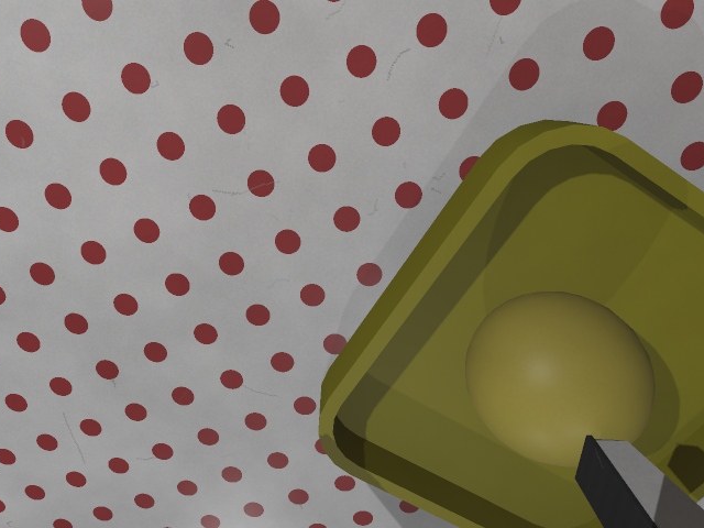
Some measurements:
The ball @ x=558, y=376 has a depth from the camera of 13 centimeters.
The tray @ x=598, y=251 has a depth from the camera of 17 centimeters.
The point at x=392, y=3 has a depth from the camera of 15 centimeters.
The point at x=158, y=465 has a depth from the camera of 21 centimeters.
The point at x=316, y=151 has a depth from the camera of 16 centimeters.
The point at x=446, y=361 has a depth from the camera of 19 centimeters.
